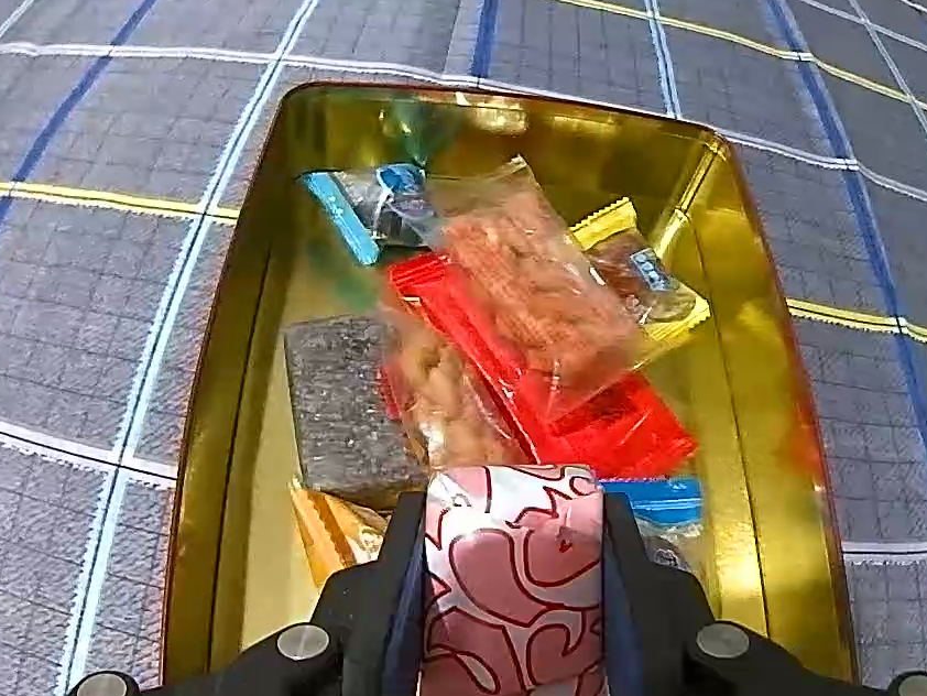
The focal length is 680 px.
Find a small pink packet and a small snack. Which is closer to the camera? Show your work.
Small pink packet: at (516, 619), depth ≈ 9.7 cm
Small snack: at (626, 261), depth ≈ 24.2 cm
Depths: 9.7 < 24.2
Answer: small pink packet
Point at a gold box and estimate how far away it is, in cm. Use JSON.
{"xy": [737, 384], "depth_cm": 24.3}
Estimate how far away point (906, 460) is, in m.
0.249
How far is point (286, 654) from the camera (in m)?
0.071
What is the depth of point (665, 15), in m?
0.399
